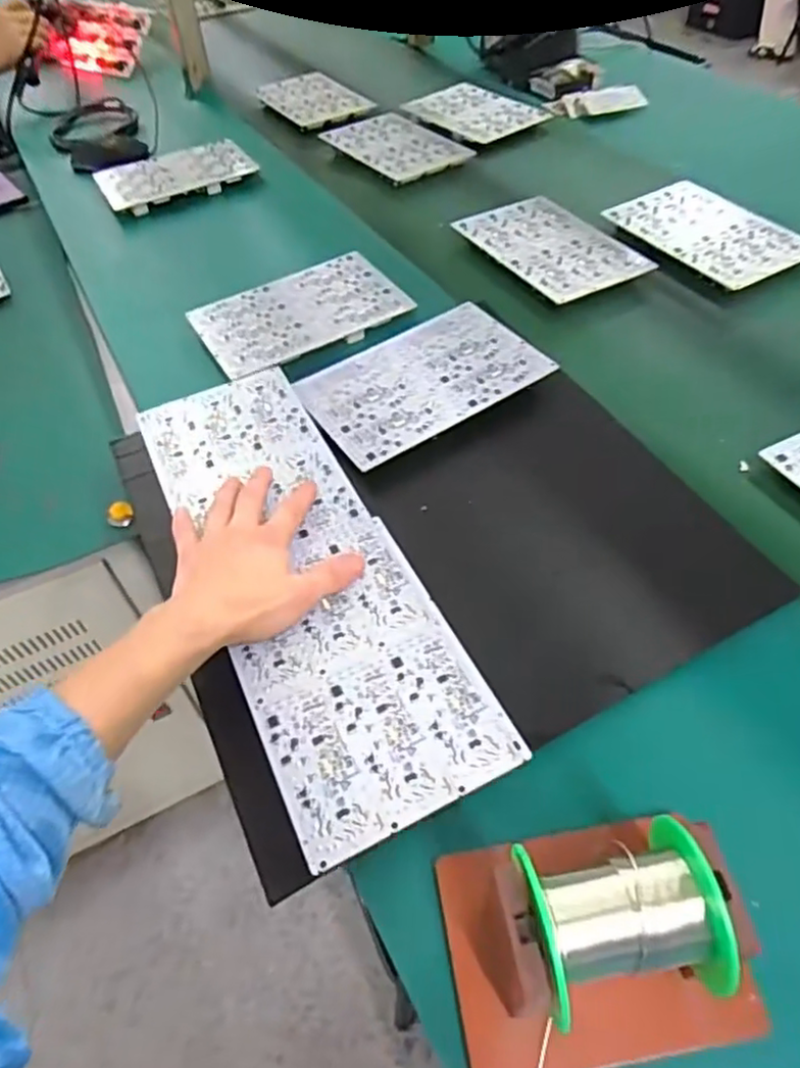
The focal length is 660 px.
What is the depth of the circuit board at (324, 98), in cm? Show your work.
Endpoints: (257, 91), (375, 106)
True size ≈ 19.5 cm
Apparent size = √((375 - 257)² + (106 - 91)²) = 119 px
Depth = focal length × true size / apparent size = 660 × 19.5 / 119 = 108.2 cm
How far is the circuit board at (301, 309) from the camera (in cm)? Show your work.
Endpoints: (206, 350), (392, 281)
True size ≈ 21.0 cm
Apparent size = √((392 - 206)² + (350 - 281)²) = 198 px
Depth = focal length × true size / apparent size = 660 × 21.0 / 198 = 70.0 cm
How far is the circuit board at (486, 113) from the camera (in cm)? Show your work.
Endpoints: (400, 106), (552, 116)
True size ≈ 23.5 cm
Apparent size = √((552 - 400)² + (116 - 106)²) = 152 px
Depth = focal length × true size / apparent size = 660 × 23.5 / 152 = 102.0 cm
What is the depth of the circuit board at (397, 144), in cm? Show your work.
Endpoints: (319, 134), (474, 156)
True size ≈ 22.6 cm
Apparent size = √((474 - 319)² + (156 - 134)²) = 157 px
Depth = focal length × true size / apparent size = 660 × 22.6 / 157 = 95.0 cm
